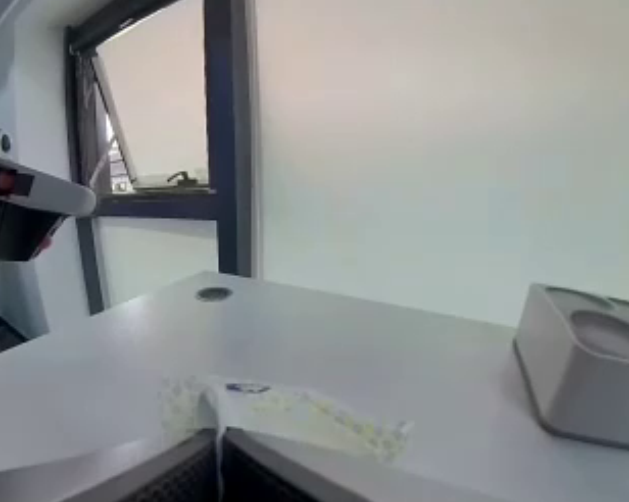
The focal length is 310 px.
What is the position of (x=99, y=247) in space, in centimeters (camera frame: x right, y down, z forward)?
(-107.2, -3.6, 130.3)

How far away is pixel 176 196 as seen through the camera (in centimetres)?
101.0

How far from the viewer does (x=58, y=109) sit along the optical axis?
1.05 m

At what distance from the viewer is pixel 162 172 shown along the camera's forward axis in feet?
3.92

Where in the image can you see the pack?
[293, 413]

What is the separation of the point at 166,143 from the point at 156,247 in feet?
1.44

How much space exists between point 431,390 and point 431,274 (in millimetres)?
549

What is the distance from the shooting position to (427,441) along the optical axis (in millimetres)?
244

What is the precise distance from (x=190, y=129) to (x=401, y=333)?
3.393 feet

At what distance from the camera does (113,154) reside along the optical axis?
1305mm

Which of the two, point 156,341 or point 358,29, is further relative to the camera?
point 358,29

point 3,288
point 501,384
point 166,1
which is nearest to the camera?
point 501,384

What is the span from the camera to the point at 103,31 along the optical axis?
37.90 inches

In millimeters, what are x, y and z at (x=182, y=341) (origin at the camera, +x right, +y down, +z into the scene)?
(-167, 118, 361)

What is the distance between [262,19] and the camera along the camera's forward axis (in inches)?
32.57

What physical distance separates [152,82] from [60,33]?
0.62 meters

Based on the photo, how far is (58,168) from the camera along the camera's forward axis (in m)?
1.09

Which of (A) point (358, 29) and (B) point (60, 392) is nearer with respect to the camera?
(B) point (60, 392)
